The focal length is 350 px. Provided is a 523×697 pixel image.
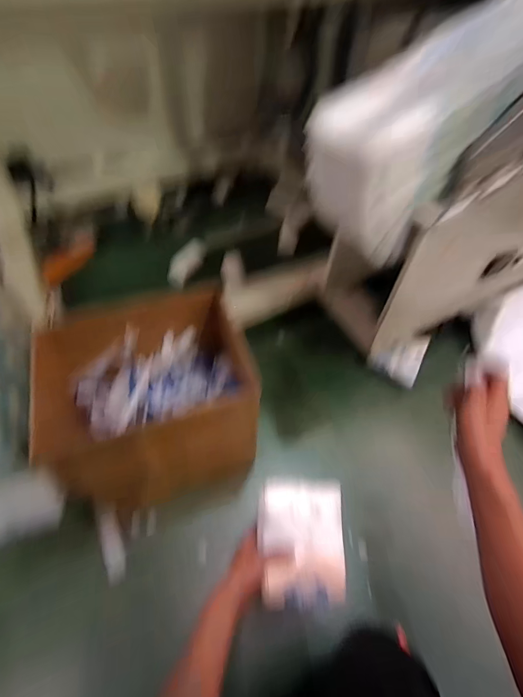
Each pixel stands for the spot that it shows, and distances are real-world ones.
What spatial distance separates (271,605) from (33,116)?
1.489m

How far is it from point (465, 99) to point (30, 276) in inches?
43.41

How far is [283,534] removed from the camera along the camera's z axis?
1.834 ft

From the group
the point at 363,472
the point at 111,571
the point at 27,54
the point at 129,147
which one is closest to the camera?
the point at 111,571

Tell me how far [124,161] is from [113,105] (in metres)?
0.179

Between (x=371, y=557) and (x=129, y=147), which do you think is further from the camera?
(x=129, y=147)

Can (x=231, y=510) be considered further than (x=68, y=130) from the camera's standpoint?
No

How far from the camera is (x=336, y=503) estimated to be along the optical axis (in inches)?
22.92

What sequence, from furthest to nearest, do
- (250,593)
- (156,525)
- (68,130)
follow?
(68,130)
(156,525)
(250,593)

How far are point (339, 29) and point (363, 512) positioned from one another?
1.170m

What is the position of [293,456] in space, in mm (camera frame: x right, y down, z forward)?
(85, 288, 934)

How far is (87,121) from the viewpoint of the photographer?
4.026 feet

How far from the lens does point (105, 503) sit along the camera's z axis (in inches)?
30.73

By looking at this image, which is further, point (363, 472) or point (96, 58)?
point (96, 58)

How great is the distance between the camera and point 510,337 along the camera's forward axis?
1061 millimetres

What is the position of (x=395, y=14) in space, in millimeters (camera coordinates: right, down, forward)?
(318, -796, 833)

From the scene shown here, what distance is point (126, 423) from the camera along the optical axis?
2.292 ft

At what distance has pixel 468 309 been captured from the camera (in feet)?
3.864

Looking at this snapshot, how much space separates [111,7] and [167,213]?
0.612 m

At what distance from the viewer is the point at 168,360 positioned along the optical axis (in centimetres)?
74.8

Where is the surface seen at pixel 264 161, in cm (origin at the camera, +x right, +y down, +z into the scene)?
(1.4, -78.6, 146.6)

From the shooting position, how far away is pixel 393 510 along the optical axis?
854mm

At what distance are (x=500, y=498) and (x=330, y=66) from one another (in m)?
1.040
